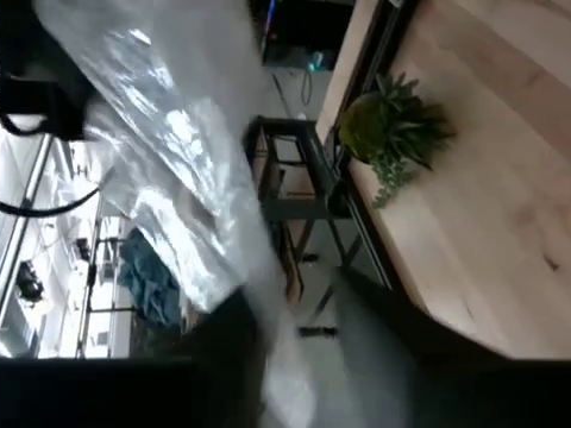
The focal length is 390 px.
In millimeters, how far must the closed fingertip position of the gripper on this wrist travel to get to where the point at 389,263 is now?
511

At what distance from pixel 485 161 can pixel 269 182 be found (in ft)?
4.951

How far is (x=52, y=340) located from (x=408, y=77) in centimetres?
491.9

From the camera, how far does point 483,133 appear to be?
0.424m

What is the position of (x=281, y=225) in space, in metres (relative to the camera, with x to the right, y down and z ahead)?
(-0.029, 0.069, 2.354)

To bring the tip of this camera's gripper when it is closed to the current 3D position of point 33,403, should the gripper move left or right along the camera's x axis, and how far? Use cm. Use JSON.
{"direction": "left", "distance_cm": 2.8}

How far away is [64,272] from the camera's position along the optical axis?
450.1 cm

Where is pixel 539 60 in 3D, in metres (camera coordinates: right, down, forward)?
(0.233, -0.141, 0.360)

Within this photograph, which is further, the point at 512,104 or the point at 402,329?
the point at 512,104

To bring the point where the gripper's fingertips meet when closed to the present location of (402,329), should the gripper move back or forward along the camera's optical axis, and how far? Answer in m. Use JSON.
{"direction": "back", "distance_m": 0.041}

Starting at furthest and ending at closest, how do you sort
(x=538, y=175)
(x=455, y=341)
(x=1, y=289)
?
(x=1, y=289) → (x=538, y=175) → (x=455, y=341)

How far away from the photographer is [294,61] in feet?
8.645

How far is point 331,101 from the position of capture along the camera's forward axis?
0.791 m

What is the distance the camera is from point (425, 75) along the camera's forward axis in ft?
1.705

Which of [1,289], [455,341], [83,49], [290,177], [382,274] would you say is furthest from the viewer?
[1,289]

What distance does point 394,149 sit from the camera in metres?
0.513

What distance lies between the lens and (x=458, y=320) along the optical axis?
1.506ft

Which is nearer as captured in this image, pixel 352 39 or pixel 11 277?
pixel 352 39

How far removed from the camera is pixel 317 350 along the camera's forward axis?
3.022 m

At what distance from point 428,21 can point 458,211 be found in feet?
0.833

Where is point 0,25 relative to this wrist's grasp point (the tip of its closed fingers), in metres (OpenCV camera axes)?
(-0.126, -0.100, 0.047)

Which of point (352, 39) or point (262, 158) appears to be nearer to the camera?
point (352, 39)

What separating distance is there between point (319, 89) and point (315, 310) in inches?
65.78

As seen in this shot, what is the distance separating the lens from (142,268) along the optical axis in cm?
191.5

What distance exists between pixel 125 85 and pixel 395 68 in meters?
0.540

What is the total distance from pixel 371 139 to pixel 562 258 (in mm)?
252

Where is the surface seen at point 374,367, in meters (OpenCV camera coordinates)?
(0.018, 0.031, 0.077)
